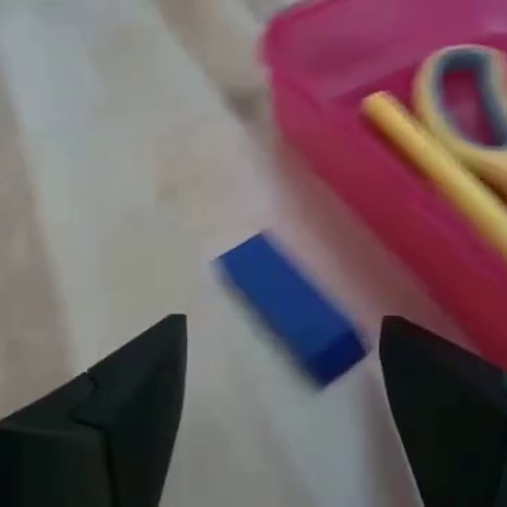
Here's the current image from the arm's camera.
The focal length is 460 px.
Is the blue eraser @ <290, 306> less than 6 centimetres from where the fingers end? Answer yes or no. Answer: yes
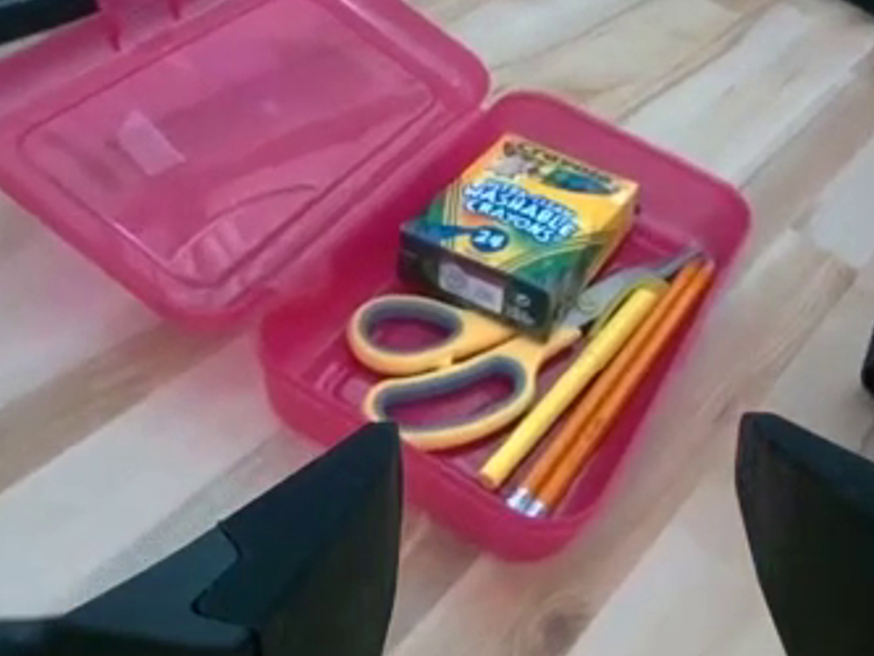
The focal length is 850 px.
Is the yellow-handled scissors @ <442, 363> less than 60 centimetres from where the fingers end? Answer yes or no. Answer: yes
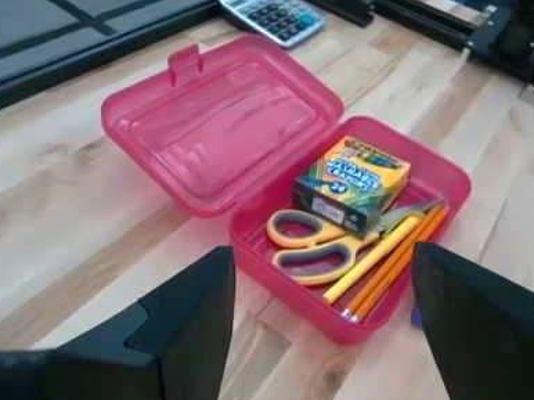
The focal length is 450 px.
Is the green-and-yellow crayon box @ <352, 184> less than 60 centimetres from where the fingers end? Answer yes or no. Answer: yes
